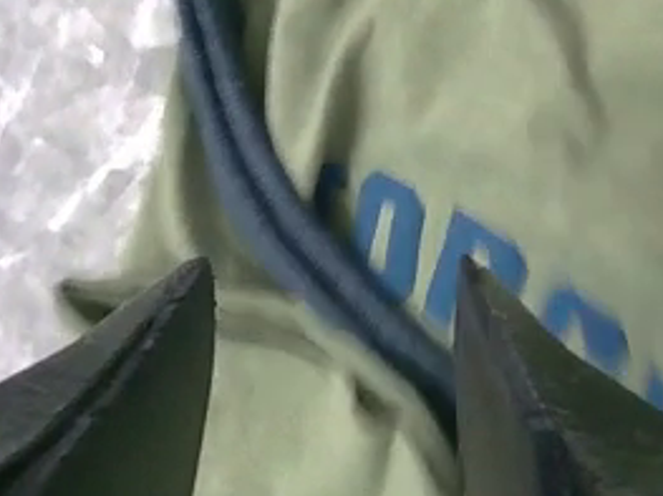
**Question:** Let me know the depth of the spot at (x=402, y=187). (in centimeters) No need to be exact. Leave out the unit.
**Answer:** 21

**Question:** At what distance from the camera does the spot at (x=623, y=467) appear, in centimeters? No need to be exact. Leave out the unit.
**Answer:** 8

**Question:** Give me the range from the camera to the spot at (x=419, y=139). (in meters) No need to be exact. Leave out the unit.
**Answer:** 0.21

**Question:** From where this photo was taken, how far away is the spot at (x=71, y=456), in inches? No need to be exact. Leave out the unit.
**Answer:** 3

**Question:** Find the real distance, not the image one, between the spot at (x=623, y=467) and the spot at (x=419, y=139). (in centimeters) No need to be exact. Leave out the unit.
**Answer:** 14

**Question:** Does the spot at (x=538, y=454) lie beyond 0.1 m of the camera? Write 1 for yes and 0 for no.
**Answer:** 0

